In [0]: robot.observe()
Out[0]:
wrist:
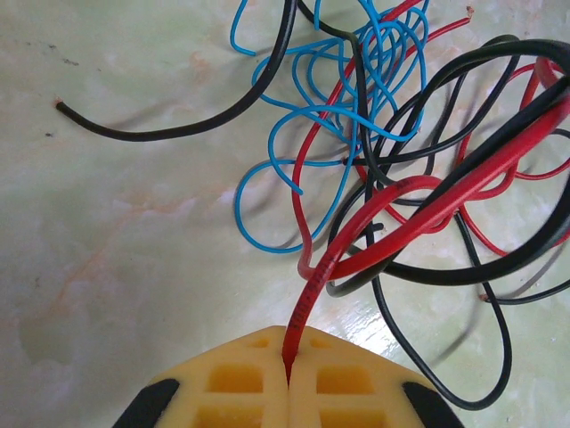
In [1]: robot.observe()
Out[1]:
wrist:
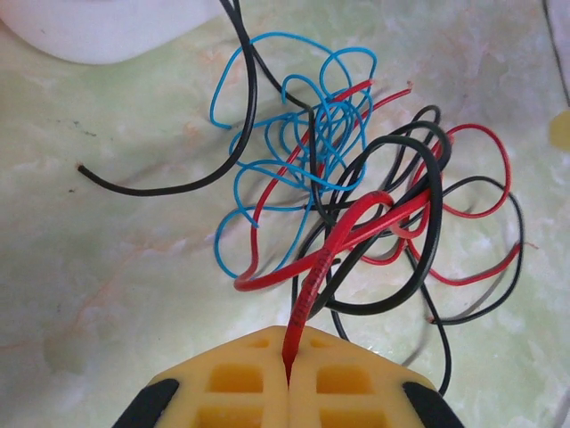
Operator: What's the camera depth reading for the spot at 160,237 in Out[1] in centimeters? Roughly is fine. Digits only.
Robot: 17
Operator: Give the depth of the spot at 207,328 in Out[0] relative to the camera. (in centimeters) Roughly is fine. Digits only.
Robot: 14
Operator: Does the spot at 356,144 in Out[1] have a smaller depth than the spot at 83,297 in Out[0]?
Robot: no
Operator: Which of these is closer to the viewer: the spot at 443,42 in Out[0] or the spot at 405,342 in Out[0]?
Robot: spot at 405,342 in Out[0]
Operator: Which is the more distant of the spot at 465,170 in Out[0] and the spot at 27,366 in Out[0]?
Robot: spot at 27,366 in Out[0]
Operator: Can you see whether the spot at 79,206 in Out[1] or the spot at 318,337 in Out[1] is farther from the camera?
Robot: spot at 79,206 in Out[1]
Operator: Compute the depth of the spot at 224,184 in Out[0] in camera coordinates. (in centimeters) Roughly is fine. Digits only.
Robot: 15
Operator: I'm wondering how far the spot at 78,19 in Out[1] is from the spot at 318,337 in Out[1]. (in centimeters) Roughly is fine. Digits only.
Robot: 15
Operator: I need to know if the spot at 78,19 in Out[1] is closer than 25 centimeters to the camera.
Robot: yes
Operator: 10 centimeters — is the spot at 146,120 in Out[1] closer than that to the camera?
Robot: no
